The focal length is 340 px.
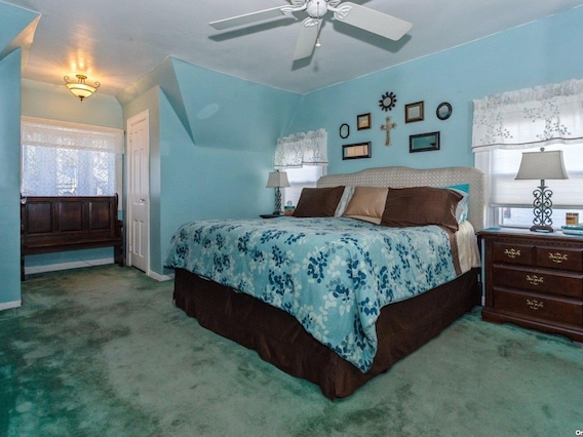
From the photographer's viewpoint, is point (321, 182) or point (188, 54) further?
point (321, 182)

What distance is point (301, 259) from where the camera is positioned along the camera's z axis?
180 centimetres

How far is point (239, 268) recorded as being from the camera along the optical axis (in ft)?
7.27

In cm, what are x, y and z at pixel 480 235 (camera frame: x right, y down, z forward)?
(153, 14, 276)

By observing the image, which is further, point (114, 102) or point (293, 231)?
point (114, 102)

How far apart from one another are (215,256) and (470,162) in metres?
2.53

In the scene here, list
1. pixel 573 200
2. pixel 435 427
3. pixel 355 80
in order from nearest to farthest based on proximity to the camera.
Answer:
1. pixel 435 427
2. pixel 573 200
3. pixel 355 80

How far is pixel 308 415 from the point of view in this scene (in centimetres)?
158

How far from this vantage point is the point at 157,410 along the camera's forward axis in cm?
162

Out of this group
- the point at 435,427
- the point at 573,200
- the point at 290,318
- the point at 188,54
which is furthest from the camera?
the point at 188,54

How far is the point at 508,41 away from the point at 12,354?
4.48m

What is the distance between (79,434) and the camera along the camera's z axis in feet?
4.76

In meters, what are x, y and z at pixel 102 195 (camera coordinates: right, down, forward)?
(-2.74, -0.33, 4.93)

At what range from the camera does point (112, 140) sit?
4938mm

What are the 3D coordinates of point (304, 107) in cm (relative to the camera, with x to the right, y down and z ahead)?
(18, -159, 487)

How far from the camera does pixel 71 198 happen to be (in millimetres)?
4507

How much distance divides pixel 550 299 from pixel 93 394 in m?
2.97

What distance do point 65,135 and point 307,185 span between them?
334 cm

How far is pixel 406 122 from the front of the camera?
3705 millimetres

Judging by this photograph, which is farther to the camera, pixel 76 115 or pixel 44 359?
pixel 76 115

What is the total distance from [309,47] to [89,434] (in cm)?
257

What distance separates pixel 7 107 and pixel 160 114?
1424 mm

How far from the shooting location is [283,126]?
5070 millimetres
